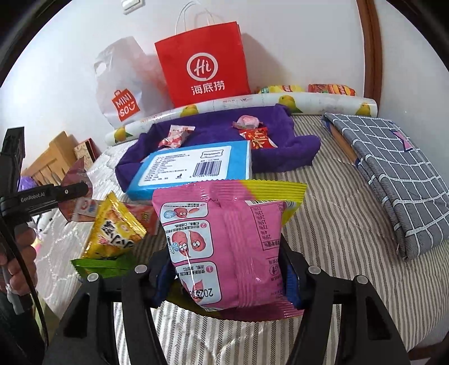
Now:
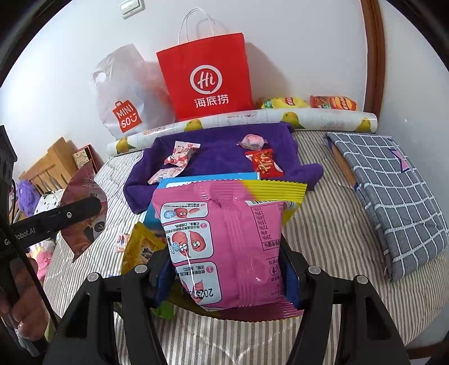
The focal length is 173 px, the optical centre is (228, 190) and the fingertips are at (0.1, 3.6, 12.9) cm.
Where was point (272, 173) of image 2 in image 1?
[266, 148]
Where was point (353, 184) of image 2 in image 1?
[354, 160]
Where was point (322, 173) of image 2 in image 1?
[319, 146]
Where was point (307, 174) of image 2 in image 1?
[304, 146]
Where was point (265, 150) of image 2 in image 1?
[259, 128]
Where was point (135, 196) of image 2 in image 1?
[125, 175]
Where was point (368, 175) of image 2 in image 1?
[369, 148]
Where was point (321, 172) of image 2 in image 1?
[318, 145]
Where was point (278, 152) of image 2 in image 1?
[274, 132]
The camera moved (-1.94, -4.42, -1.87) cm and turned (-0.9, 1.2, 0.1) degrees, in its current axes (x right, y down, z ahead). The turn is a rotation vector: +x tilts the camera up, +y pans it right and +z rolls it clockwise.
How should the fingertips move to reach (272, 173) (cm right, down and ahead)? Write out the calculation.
Match in image 1: (266, 148)
Lens distortion: small
Without the rotation = (266, 148) rotated by (0.9, -1.2, -0.1) degrees = (262, 145)
Parallax in y = 145 - 173 = -28 px
Pixels from centre = 145 - 190 = -45 px
Depth = (focal length × move down - pixels from centre × move ahead) / parallax = (173 × (-4.42) - (-45) × (-1.87)) / (-28) = (-764.66 - 84.15) / (-28) = -848.81 / (-28) = 30.3 cm
Right of the camera ≈ 7.9 cm
Down from the camera ≈ -3.0 cm
From the fingertips = (right, down, depth) - fingertips = (7.9, -3.0, 30.3) - (0.1, 3.6, 12.9) = (7.8, -6.6, 17.4) cm
Is that point where the fingertips would close? no
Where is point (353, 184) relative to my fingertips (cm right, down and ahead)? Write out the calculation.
Match in image 1: (354, 160)
Lens distortion: too large to triangulate
Estimated depth ≈ 26.0 cm
Right of the camera ≈ 23.2 cm
Down from the camera ≈ -1.2 cm
From the fingertips = (right, down, depth) - fingertips = (23.2, -1.2, 26.0) - (0.1, 3.6, 12.9) = (23.1, -4.8, 13.1) cm
Is that point where the fingertips would close? no
